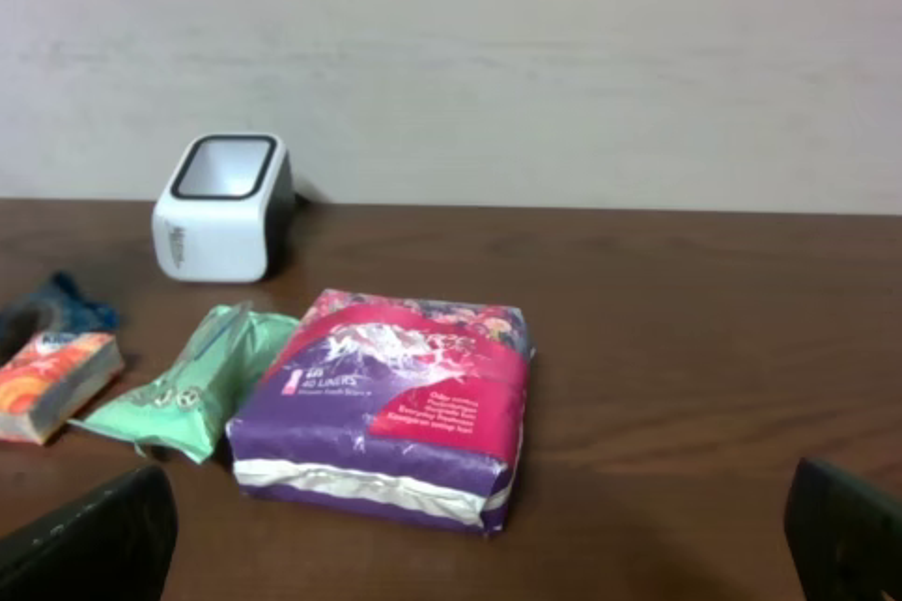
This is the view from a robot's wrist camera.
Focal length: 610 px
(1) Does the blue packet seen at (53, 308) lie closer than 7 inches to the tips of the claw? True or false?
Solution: false
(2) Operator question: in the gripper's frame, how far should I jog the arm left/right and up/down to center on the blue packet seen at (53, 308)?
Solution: left by 10.5 inches, down by 3.7 inches
